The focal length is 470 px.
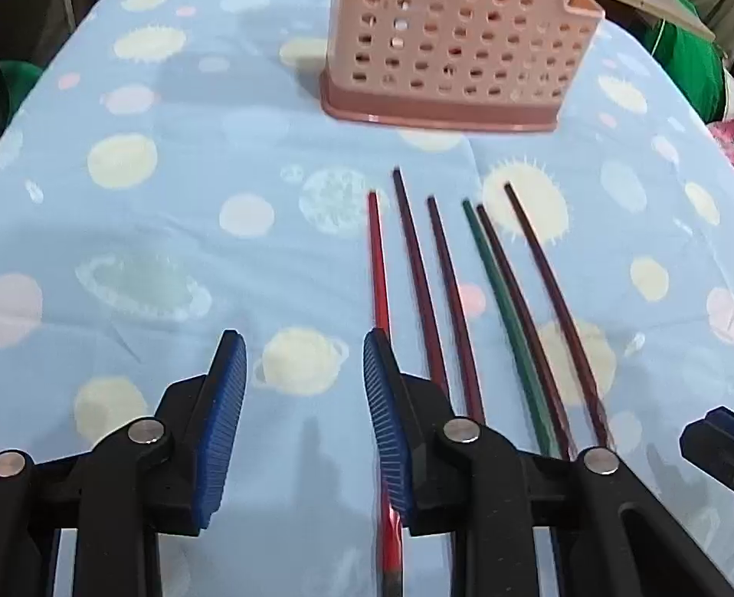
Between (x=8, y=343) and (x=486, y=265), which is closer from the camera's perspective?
(x=8, y=343)

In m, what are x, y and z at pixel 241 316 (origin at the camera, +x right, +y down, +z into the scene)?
(-0.059, 0.009, 0.218)

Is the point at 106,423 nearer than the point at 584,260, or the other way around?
the point at 106,423

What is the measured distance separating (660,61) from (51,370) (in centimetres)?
111.5

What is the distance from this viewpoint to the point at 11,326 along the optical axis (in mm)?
186

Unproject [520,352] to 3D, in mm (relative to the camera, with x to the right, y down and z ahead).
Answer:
(79, 29, 232)

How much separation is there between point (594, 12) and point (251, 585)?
36.9 cm

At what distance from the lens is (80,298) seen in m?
0.204

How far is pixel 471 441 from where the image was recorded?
0.263ft

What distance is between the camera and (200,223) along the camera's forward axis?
9.41 inches

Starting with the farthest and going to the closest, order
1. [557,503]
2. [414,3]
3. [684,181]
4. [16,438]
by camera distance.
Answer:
[684,181] → [414,3] → [16,438] → [557,503]

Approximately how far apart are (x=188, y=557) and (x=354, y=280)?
0.154m

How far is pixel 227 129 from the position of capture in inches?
10.93

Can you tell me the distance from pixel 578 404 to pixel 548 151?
0.188m

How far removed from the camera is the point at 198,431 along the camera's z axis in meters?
0.080

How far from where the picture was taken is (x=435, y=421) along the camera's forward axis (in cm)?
8.9

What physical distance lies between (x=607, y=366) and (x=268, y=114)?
263 millimetres

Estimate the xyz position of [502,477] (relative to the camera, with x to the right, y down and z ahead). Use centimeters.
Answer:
(2.3, 3.0, 7.2)

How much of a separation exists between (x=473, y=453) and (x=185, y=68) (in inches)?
13.23

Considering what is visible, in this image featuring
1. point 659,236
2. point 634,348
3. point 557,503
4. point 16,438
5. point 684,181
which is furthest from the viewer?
point 684,181

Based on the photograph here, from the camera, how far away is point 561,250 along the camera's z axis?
0.902 feet

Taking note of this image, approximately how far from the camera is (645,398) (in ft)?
0.766

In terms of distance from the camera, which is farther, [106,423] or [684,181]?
[684,181]
